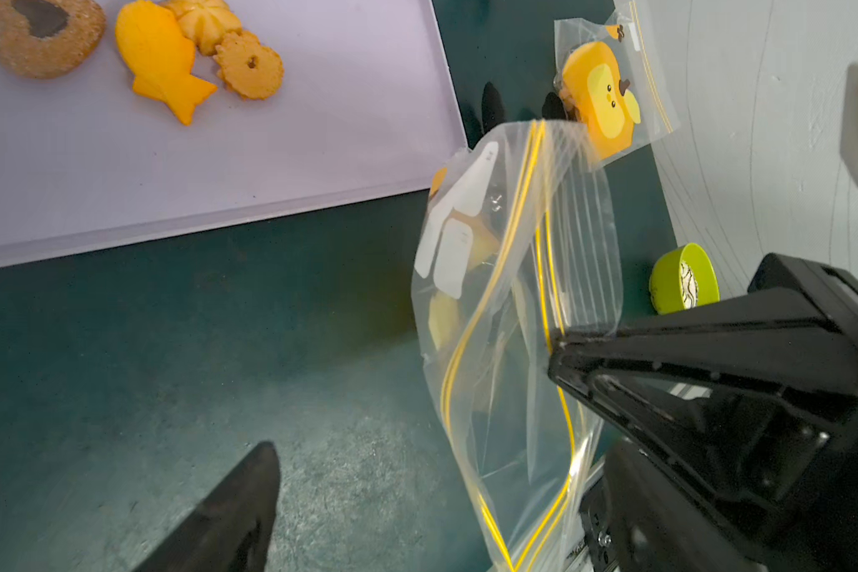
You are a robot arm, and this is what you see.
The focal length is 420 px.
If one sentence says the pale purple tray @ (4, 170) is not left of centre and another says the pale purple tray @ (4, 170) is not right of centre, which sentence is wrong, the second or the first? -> the first
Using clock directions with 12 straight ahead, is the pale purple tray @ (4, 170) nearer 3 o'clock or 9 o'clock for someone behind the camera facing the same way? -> 9 o'clock
